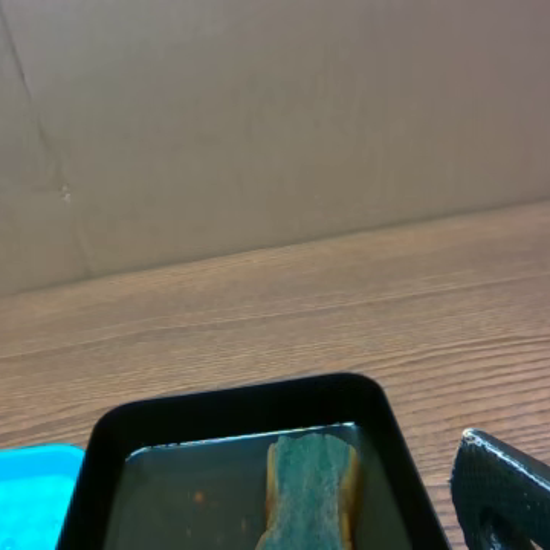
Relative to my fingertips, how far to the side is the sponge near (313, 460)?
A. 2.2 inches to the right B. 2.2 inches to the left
A
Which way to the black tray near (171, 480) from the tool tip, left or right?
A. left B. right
A
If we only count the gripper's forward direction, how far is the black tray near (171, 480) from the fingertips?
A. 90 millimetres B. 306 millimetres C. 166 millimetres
C
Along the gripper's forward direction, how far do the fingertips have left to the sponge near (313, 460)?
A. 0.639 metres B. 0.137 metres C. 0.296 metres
B
